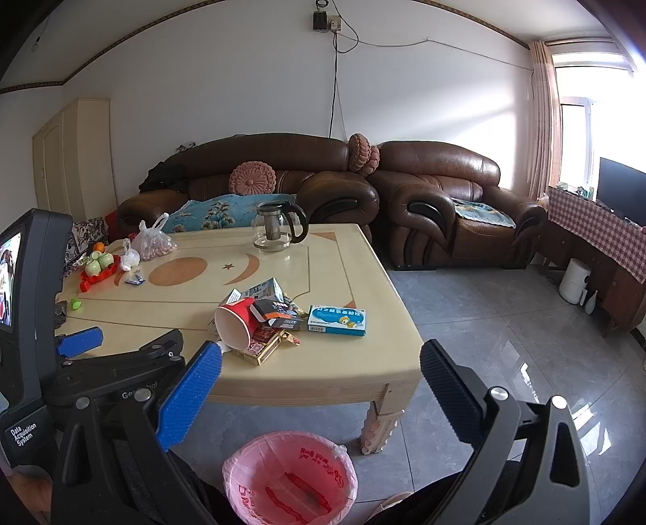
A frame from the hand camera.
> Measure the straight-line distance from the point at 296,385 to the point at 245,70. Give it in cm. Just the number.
248.9
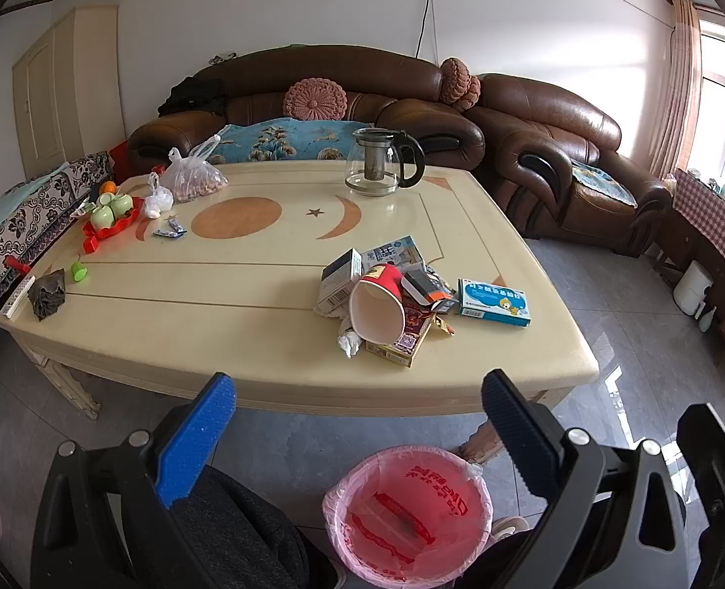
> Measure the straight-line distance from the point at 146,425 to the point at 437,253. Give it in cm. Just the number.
91.3
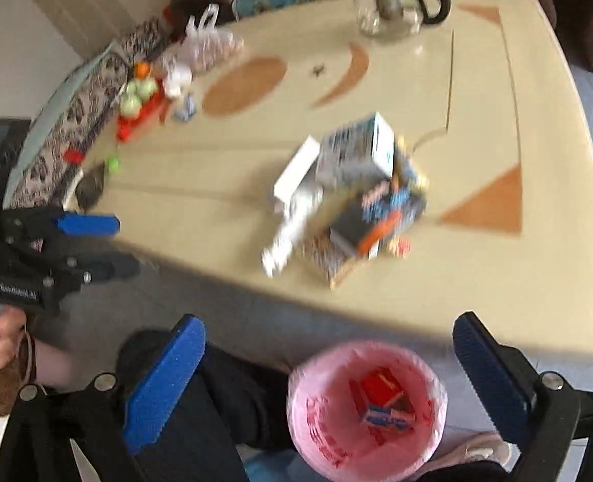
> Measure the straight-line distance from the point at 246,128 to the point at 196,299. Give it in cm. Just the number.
68.0
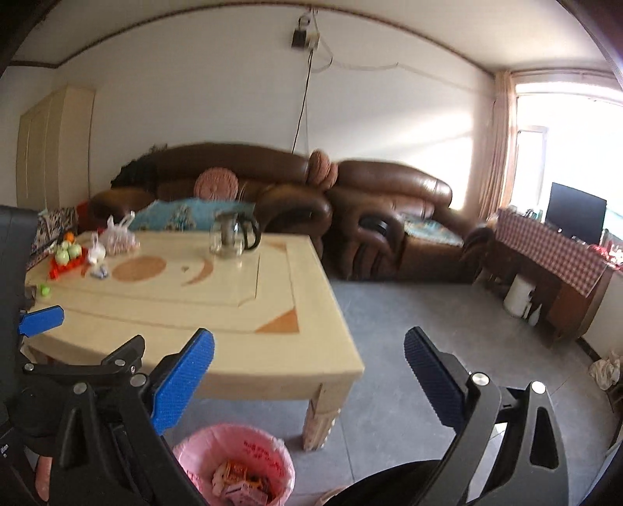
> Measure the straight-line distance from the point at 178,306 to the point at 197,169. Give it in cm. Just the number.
165.4
